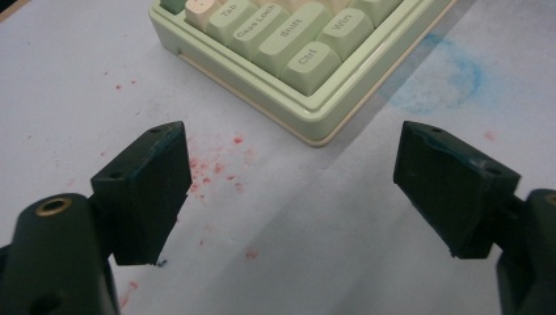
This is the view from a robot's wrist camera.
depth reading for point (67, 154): 7 inches
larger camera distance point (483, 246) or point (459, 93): Point (459, 93)
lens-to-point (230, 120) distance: 6 inches
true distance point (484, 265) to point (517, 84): 3 inches
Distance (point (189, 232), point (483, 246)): 4 inches
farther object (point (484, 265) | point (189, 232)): Point (189, 232)
